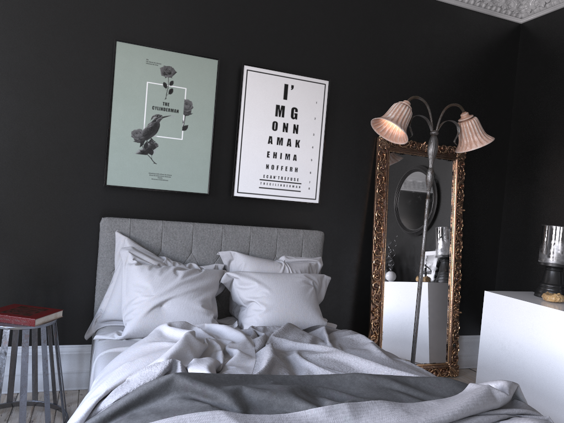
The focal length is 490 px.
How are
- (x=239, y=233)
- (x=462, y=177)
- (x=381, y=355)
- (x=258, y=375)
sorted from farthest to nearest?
(x=462, y=177), (x=239, y=233), (x=381, y=355), (x=258, y=375)

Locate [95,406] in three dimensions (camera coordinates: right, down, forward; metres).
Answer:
(-0.78, 0.78, 2.05)

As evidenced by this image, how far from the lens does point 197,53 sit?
3821 millimetres

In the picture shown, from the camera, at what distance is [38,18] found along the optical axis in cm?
342

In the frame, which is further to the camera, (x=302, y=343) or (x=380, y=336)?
(x=380, y=336)

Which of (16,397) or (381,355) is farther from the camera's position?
(16,397)

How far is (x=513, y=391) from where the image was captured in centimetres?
220

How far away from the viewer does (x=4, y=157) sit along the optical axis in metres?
3.40

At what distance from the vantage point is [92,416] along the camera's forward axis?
6.63ft

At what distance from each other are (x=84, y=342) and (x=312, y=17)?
319 cm

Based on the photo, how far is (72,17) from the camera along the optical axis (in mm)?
3492

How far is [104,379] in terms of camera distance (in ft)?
7.34

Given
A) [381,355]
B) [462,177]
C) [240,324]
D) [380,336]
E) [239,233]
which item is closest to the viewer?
[381,355]

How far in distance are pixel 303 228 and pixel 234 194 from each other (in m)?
0.70

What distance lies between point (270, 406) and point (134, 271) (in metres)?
1.71

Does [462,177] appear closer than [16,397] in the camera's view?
No

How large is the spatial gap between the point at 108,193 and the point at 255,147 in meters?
1.20

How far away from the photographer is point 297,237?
4.05m

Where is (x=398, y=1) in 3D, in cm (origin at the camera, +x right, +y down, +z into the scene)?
(106, -200, 443)

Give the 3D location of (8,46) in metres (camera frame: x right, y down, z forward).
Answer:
(-1.88, -1.20, 3.36)

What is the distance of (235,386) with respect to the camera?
188 centimetres

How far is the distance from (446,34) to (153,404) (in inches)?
168

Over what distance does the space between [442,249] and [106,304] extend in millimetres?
3036
